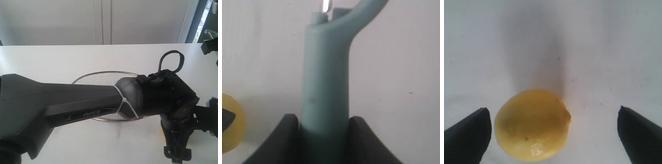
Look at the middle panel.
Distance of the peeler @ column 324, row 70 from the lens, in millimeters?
103 mm.

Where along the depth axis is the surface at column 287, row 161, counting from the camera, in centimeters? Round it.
9 cm.

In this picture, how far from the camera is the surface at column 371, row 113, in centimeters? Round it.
36 cm.

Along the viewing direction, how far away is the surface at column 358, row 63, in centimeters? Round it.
35 cm.

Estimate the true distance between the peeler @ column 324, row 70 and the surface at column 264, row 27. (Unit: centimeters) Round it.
25 cm.

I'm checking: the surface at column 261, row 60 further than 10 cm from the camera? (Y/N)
Y.

